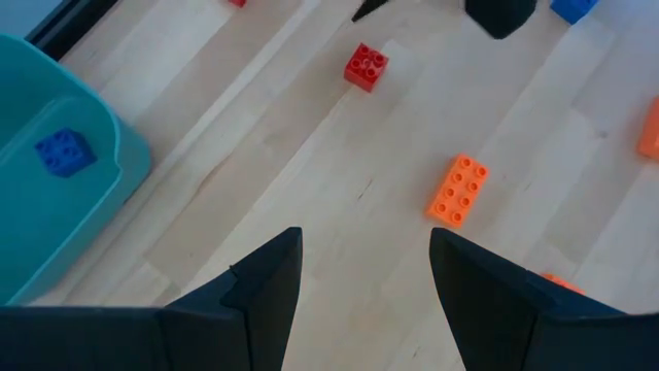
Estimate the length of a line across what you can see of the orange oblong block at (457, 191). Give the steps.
Real size ≈ 3.5 cm
Edge pixels: (439, 182), (474, 201)
Apparent size = √((474 − 439)² + (201 − 182)²) = 40 px
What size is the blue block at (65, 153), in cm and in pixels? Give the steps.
Real size ≈ 3.6 cm
Edge pixels: (54, 133), (76, 171)
Apparent size = √((76 − 54)² + (171 − 133)²) = 44 px
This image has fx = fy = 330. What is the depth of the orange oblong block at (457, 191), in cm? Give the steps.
Distance from the camera = focal length × real size / apparent size = 330 × 3.5 / 40 = 28.9 cm
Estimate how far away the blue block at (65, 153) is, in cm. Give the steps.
Distance from the camera = focal length × real size / apparent size = 330 × 3.6 / 44 = 27.0 cm
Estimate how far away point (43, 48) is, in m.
0.31
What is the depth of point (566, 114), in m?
0.34
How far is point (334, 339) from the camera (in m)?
0.30
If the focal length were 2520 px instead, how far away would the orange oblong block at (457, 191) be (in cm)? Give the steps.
Distance from the camera = focal length × real size / apparent size = 2520 × 3.5 / 40 = 220.5 cm
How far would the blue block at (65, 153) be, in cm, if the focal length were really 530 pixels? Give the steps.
Distance from the camera = focal length × real size / apparent size = 530 × 3.6 / 44 = 43.4 cm
